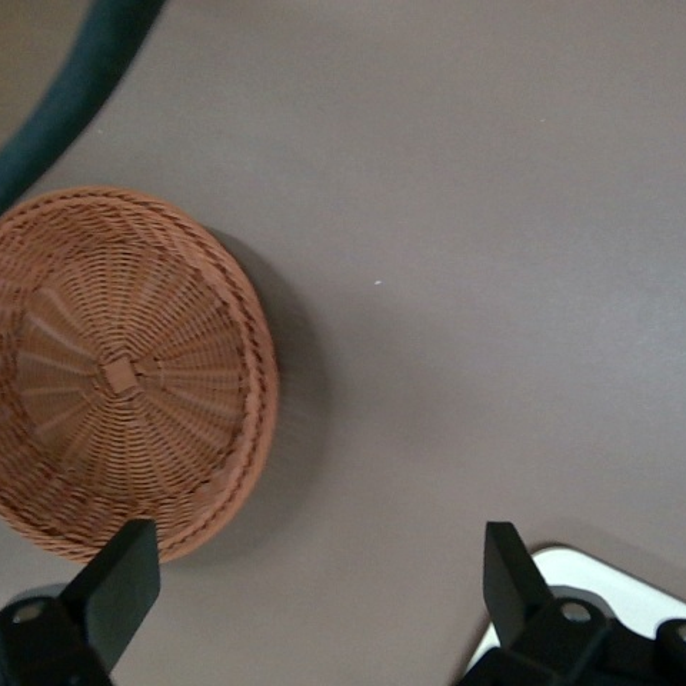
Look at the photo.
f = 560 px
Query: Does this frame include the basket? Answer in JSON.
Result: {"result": true}
